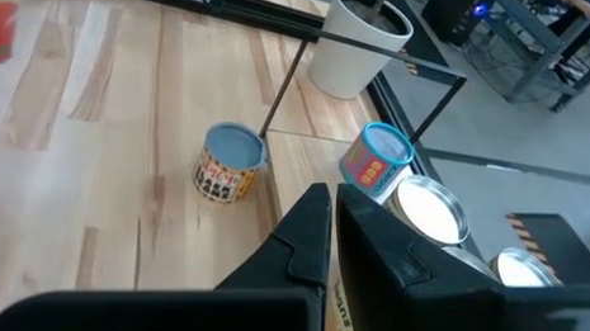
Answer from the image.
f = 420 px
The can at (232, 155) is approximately 5.8 cm in width.
